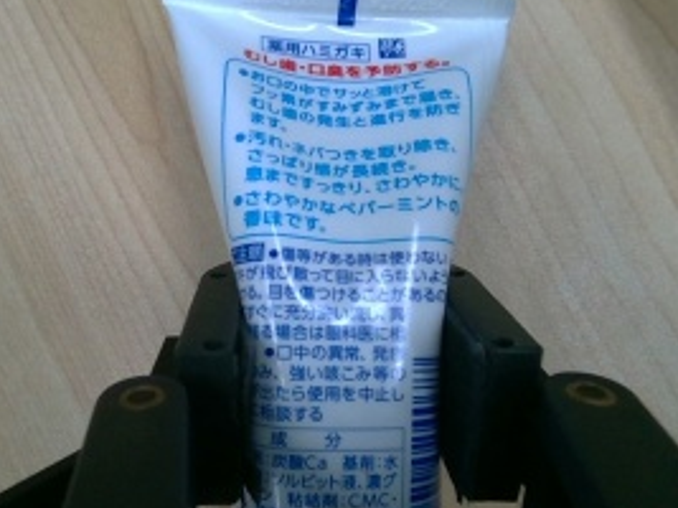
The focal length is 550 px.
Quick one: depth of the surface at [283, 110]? Approximately 7.7 cm.
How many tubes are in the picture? Just one
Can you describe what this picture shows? A white tube of toothpaste with blue and red Japanese text sits between two black gripper fingers, above a light wood-grain surface.
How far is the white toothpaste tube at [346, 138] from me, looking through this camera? Approximately 7.8 cm.
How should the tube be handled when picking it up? Grip it gently by the sides so the contents aren't squeezed out.
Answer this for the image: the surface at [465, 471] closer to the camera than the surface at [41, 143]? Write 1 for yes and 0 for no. 1
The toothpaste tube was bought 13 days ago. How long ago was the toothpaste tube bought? 13 days ago
